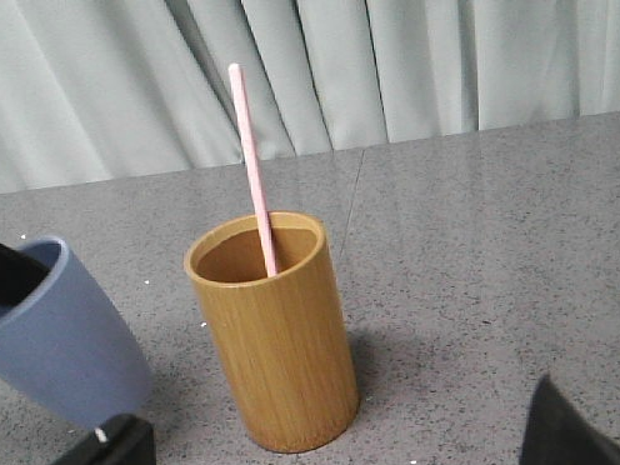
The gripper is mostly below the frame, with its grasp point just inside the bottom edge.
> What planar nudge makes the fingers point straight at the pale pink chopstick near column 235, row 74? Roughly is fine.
6 cm to the left / 6 cm up
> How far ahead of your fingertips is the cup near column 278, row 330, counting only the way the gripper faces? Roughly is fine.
around 20 cm
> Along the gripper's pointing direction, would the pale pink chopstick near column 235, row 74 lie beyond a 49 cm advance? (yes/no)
no
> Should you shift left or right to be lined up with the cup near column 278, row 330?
left
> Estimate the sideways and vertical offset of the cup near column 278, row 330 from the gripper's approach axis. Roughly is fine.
3 cm to the left / 7 cm down
